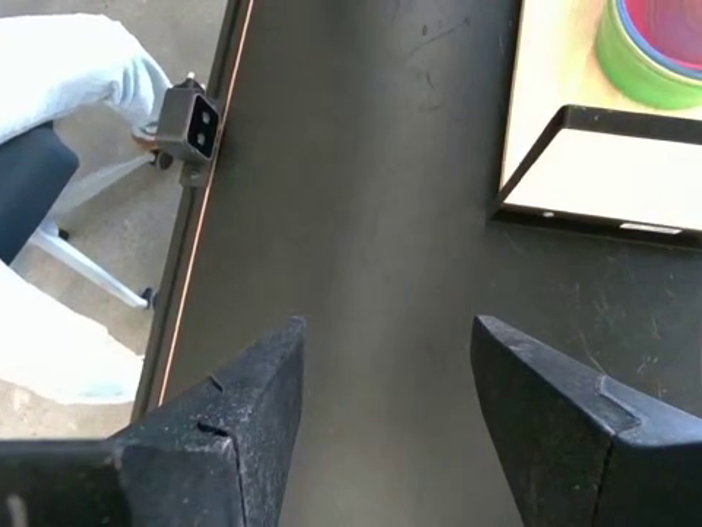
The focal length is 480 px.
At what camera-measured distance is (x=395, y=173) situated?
38.6cm

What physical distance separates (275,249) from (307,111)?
121mm

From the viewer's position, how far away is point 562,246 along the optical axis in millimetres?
362

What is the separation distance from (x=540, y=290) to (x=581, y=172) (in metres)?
0.09

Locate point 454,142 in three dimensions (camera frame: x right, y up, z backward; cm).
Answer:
(8.4, 9.8, -38.5)

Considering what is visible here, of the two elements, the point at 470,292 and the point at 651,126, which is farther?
the point at 470,292

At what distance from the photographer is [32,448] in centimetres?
3.5

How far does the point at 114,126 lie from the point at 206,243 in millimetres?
1134

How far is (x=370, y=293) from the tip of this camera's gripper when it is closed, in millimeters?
263

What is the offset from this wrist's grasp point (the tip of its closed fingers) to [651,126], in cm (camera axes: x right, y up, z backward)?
(11.1, 7.4, -8.2)

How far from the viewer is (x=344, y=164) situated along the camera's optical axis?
0.39 metres

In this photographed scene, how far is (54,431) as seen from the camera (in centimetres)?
119.5

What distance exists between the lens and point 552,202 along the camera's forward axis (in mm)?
325

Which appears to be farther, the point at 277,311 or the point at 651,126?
the point at 277,311

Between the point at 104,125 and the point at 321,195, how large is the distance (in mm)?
1195

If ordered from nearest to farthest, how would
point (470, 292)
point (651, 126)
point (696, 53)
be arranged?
1. point (651, 126)
2. point (696, 53)
3. point (470, 292)

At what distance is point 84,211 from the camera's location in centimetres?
129.7

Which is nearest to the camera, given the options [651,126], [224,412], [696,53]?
[224,412]

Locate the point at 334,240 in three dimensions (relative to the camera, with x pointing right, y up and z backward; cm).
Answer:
(-1.3, 1.8, -38.2)

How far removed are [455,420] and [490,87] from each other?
26.7 centimetres

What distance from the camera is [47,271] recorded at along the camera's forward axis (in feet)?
4.23

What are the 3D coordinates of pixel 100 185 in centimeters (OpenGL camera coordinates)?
(-64.8, 20.3, -122.7)

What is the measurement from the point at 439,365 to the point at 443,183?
142mm

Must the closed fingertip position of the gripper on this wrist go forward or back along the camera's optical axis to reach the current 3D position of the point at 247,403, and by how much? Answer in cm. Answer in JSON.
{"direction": "back", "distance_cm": 4.2}

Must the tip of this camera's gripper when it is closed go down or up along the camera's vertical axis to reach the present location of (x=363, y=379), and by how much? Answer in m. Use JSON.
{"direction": "down", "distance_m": 0.070}

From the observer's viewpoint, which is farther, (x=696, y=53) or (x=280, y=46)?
(x=280, y=46)

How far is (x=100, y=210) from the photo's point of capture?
4.238ft
